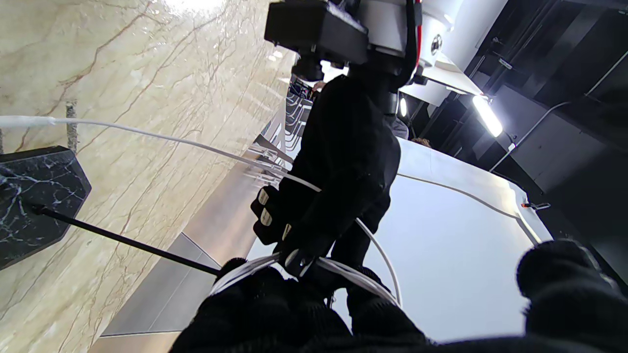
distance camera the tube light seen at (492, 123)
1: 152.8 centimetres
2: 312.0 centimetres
2

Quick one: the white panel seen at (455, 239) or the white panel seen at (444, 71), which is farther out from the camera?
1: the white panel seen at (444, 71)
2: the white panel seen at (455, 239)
1

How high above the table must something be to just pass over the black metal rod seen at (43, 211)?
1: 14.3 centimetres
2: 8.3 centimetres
1

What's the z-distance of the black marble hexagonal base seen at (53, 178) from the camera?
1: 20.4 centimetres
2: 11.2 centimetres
1

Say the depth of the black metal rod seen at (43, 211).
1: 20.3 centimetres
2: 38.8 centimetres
1

